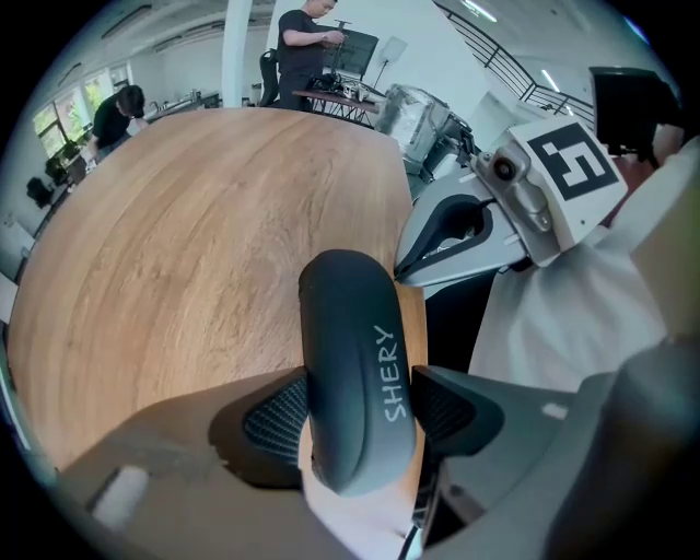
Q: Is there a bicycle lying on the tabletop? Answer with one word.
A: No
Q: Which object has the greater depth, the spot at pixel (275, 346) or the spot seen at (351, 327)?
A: That's the spot at pixel (275, 346).
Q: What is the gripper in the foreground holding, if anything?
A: a dark computer mouse
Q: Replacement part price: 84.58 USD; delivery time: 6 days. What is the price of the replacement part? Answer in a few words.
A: 84.58 USD
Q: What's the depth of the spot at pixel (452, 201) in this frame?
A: Close to 12.3 cm.
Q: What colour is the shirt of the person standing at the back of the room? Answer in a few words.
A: black
